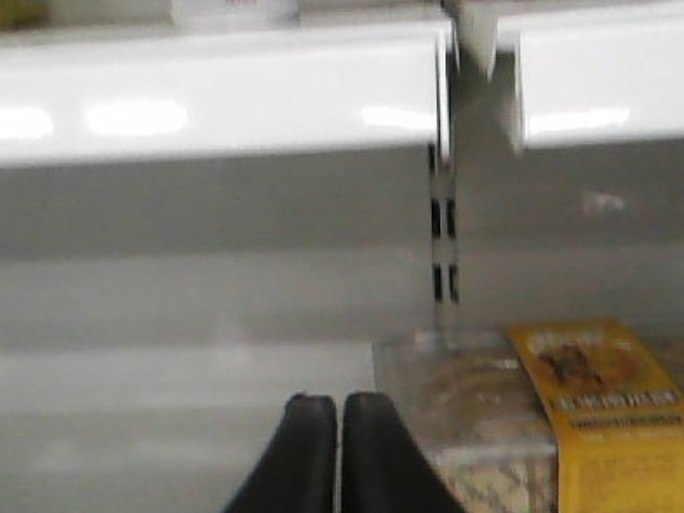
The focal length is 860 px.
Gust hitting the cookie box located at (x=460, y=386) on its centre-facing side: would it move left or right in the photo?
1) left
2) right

2

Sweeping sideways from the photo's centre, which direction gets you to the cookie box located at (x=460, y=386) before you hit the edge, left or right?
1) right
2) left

1

